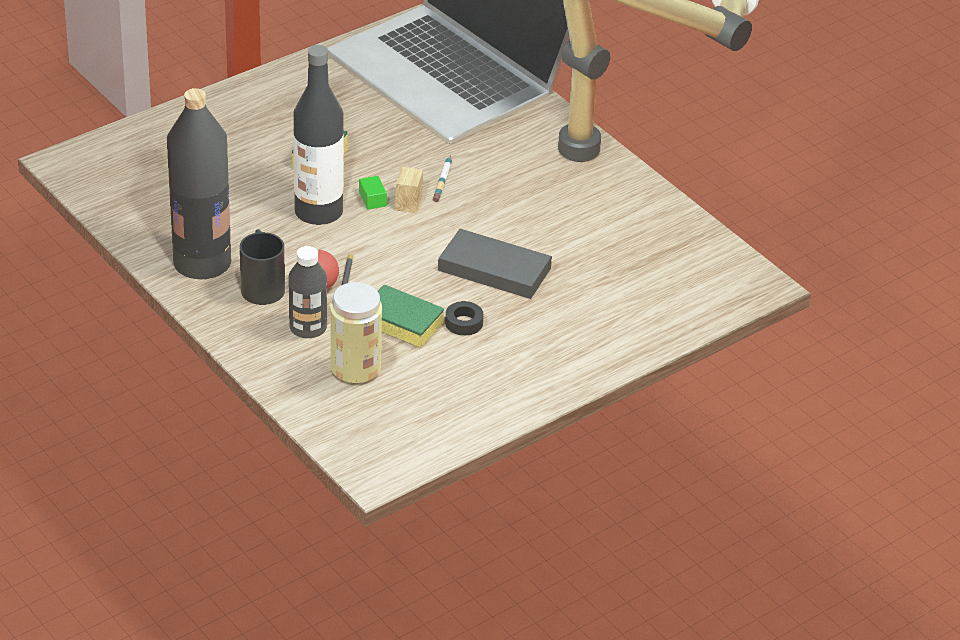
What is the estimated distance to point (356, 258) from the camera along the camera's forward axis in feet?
12.884

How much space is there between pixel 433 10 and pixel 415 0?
1565 mm

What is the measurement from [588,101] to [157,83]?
1850 mm

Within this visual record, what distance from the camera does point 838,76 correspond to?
5799mm

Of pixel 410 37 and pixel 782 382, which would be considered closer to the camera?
pixel 410 37

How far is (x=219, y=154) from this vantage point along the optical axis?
3743 mm

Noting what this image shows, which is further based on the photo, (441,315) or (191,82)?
(191,82)

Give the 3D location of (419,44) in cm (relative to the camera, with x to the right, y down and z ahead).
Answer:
(-10.2, -46.6, 434.3)

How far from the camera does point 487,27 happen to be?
14.225 ft

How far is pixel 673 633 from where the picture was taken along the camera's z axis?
4.499 m

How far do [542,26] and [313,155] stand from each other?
55.4cm

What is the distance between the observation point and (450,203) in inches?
158.98

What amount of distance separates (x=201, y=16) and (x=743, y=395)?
1.691m

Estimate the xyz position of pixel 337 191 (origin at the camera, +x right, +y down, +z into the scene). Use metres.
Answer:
(-0.220, -0.198, 3.961)

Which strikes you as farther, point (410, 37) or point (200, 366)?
point (200, 366)

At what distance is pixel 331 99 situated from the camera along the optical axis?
3863mm

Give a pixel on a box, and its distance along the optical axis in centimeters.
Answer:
(495, 263), 388.9 centimeters

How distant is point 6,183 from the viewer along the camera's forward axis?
5393 millimetres

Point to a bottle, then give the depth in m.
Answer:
(318,146), 3.886 m
